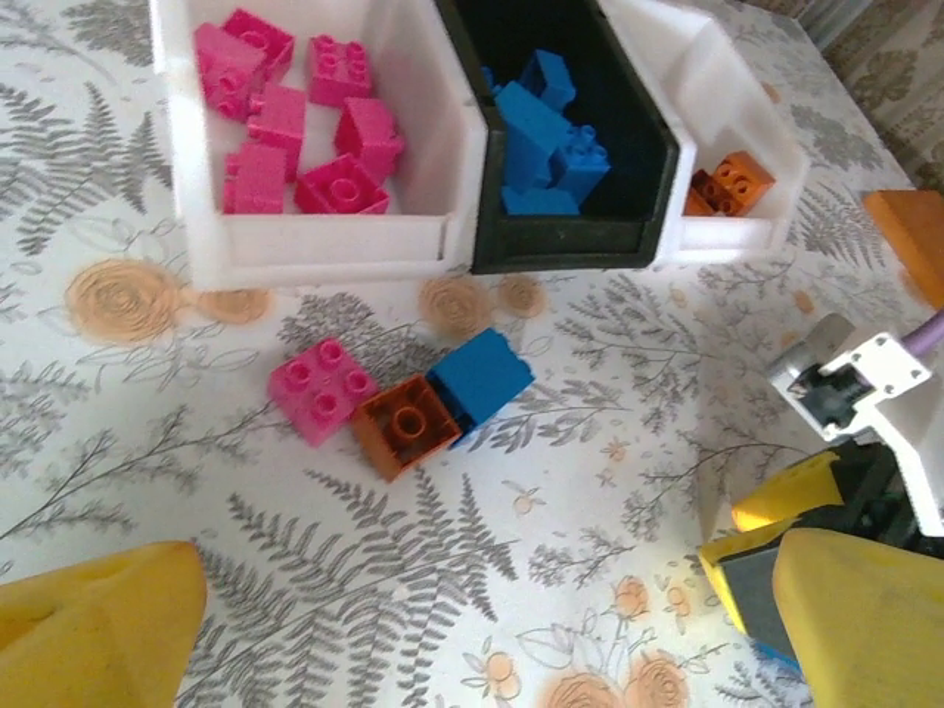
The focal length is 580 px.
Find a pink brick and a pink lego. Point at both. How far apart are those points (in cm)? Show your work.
Pink brick: at (339, 67), depth ≈ 31.3 cm
Pink lego: at (319, 387), depth ≈ 22.7 cm
Difference across the image ≈ 17.1 cm
Depth difference = 31.3 − 22.7 = 8.6 cm
Total distance = √(difference across the image² + depth difference²) = √(17.1² + 8.6²) = 19.1 cm
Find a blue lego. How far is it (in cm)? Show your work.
Location: (483, 375)
Opposite edges: (452, 354), (495, 412)
Apparent size = √((495 − 452)² + (412 − 354)²) = 72 px
Physical size ≈ 3.1 cm
Depth = focal length × physical size ÷ apparent size = 580 × 3.1 ÷ 72 = 25.0 cm
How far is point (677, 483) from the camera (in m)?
0.303
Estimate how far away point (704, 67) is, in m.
0.411
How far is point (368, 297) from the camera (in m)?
0.279
